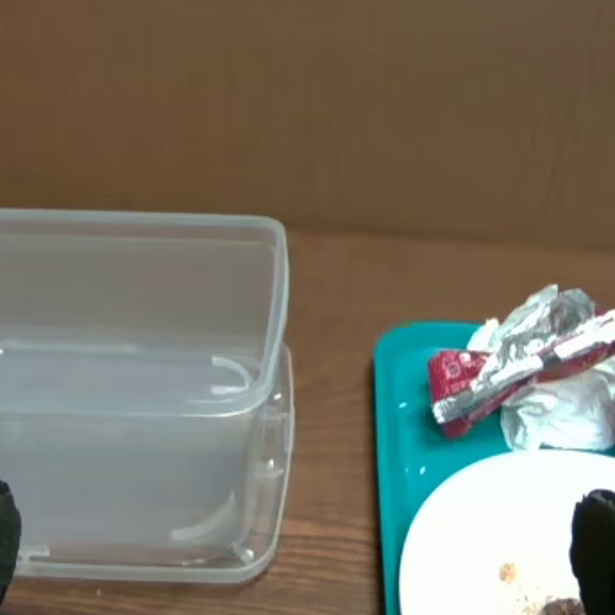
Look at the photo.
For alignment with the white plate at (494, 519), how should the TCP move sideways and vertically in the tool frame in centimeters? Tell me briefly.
The offset is 9.6cm to the right and 14.6cm down.
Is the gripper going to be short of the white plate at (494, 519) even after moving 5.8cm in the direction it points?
Yep.
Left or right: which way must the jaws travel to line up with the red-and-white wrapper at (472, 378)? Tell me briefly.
That's right.
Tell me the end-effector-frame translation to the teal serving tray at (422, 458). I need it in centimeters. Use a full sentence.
The gripper should go 7.0cm to the right, 15.1cm down and 18.9cm forward.
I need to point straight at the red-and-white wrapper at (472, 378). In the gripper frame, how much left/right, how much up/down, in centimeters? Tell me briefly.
It's 9.9cm to the right and 10.9cm down.
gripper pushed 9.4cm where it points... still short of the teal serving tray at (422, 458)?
Yep.
